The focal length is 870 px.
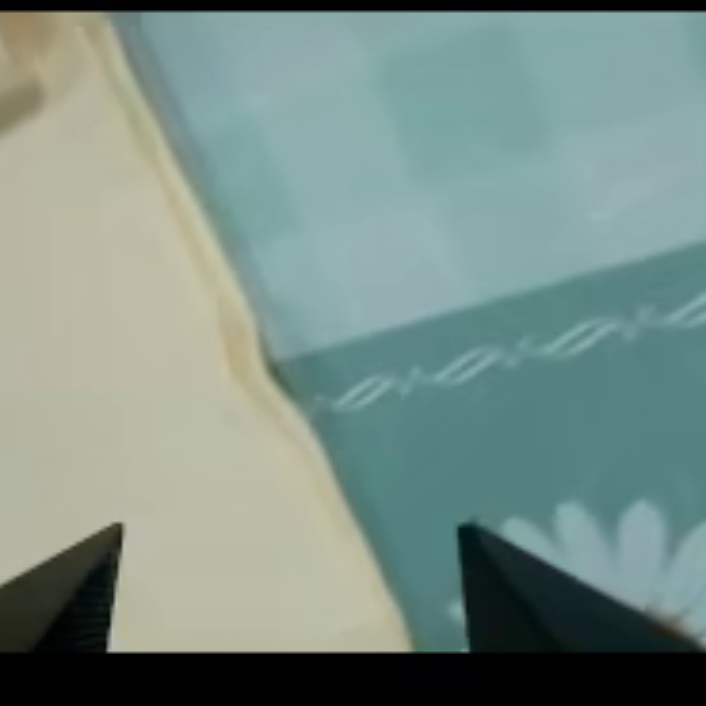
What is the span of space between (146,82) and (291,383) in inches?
4.23

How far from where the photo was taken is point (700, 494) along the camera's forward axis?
265 mm

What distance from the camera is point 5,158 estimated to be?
298 mm

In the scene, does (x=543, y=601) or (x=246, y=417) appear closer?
(x=543, y=601)

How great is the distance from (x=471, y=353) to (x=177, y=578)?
0.153 metres

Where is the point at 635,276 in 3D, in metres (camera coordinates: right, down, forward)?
(0.079, -0.021, 0.254)

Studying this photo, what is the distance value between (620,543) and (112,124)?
210 mm

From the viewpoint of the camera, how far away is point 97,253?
30.0 cm

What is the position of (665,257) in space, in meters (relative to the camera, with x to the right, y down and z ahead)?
(0.086, -0.026, 0.250)

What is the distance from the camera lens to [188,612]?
0.345 m

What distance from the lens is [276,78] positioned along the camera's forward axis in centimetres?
26.4

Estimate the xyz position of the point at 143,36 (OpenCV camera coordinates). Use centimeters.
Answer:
(-6.5, -9.8, 26.9)

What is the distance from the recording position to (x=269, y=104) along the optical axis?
0.267m

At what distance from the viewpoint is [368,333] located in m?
0.282

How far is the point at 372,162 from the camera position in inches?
10.41

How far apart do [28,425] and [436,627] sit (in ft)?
0.569

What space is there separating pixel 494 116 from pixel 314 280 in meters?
0.073

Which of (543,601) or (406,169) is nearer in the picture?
(543,601)

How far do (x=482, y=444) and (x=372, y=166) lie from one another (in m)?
0.094

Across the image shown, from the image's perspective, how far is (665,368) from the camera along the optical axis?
25.9 cm
